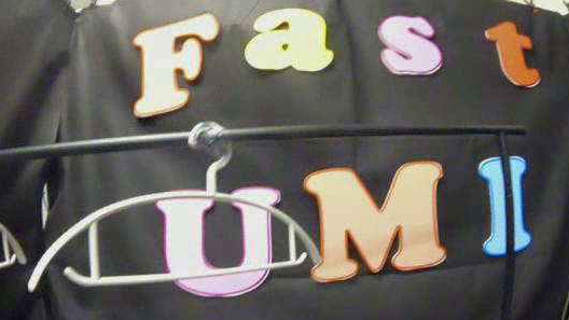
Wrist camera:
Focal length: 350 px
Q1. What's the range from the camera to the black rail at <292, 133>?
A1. 397 millimetres.

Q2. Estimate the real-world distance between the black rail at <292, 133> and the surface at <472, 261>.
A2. 623 millimetres.

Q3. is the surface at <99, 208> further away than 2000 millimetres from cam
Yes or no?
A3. No.

